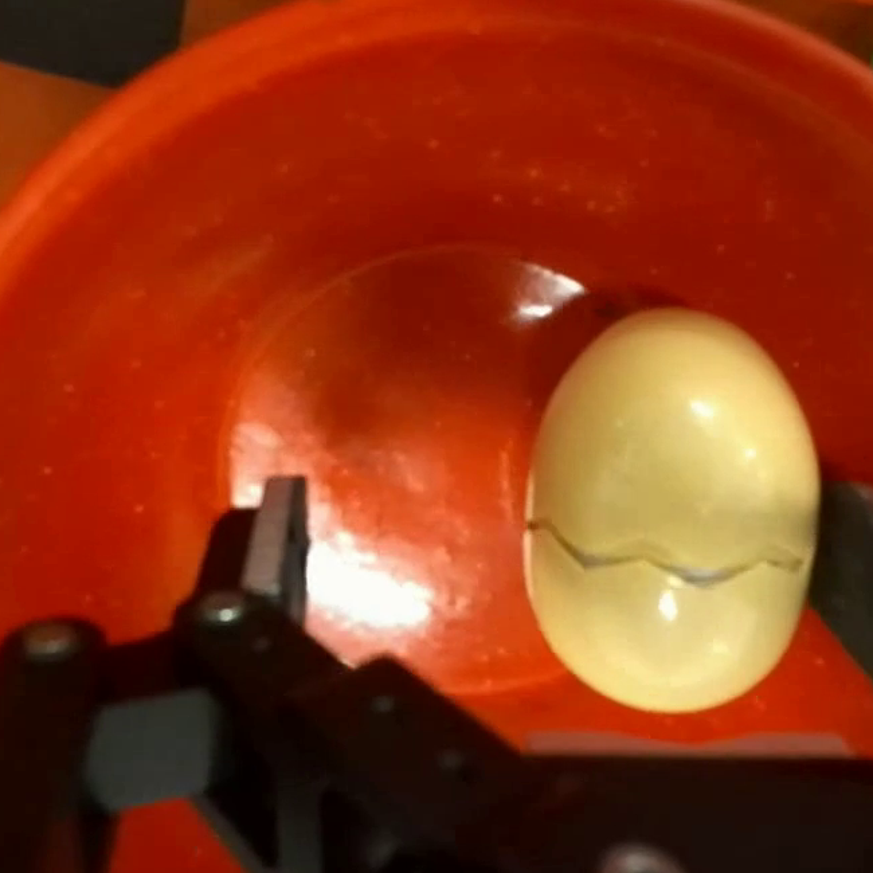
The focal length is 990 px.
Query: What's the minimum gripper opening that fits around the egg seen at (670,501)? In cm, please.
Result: 4.3 cm
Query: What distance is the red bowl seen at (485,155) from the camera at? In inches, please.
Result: 5.8 in
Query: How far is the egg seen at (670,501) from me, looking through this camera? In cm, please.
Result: 14.5 cm
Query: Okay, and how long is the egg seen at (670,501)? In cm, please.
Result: 6.2 cm
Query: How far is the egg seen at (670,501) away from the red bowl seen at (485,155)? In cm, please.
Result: 5.8 cm
